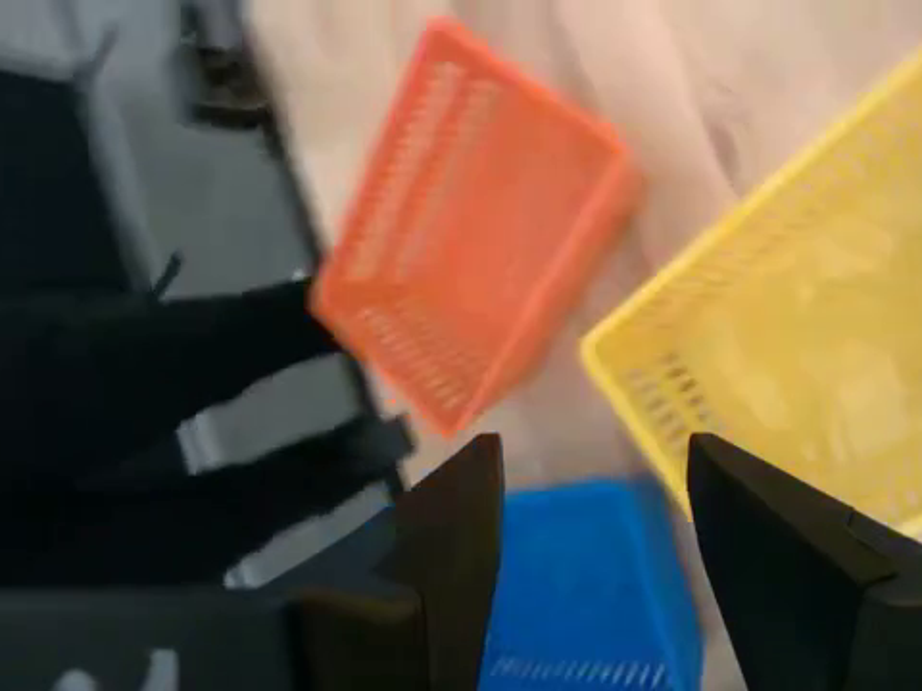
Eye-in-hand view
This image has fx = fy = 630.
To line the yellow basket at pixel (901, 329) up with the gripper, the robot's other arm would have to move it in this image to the left.
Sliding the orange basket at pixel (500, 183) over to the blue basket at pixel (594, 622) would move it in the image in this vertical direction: down.
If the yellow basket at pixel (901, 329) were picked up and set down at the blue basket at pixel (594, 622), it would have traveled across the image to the left.
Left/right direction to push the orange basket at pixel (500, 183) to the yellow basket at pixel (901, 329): right.
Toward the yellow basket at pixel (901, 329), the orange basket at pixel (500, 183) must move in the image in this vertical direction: down.
